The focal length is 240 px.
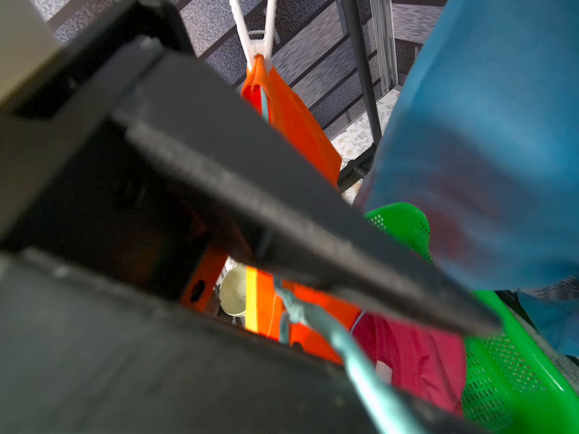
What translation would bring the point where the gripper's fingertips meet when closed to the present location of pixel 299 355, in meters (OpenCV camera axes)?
(0.004, -0.030, -0.055)

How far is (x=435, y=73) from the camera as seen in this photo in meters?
0.096

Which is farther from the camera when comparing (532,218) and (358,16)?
(358,16)

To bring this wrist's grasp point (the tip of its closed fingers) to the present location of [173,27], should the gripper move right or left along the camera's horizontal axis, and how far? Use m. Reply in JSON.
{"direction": "left", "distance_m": 0.026}

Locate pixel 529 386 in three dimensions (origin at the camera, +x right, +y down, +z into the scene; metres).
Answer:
(0.304, 0.200, 0.316)

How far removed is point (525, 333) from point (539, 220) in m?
0.291

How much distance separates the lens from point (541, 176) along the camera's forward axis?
104mm

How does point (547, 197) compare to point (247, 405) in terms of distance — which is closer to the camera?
point (247, 405)

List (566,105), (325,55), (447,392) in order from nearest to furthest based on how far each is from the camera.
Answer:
(566,105)
(447,392)
(325,55)

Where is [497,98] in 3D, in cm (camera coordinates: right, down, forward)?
(7.7, -4.1, 9.4)

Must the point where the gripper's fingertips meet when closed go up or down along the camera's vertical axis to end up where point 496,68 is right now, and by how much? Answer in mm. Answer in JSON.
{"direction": "up", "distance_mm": 99}

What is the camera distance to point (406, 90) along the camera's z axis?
0.109m

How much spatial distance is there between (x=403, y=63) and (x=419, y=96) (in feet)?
2.548

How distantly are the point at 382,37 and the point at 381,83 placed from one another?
0.130m

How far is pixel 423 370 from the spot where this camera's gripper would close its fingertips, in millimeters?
354

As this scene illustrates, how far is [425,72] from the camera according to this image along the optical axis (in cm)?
9.8

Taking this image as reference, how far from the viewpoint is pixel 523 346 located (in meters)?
0.306

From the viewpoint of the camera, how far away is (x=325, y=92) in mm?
724

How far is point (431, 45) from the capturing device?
0.092 metres

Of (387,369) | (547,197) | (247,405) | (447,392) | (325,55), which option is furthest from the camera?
(325,55)

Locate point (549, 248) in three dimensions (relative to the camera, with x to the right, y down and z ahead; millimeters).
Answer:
(127, 14, 124)

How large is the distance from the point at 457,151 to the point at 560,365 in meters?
0.433

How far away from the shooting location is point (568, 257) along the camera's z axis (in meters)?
0.123

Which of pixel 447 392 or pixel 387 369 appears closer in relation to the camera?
pixel 447 392

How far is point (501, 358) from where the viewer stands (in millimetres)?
351

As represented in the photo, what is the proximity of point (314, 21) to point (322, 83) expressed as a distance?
142 millimetres
